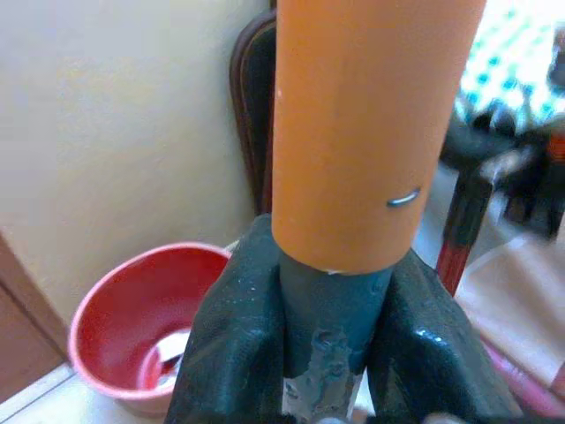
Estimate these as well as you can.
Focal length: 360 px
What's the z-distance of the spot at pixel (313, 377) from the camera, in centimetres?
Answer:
About 7 cm
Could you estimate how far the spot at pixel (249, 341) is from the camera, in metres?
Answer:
About 0.06 m
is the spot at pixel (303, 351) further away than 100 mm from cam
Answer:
No
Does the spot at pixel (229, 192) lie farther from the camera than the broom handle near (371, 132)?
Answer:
Yes
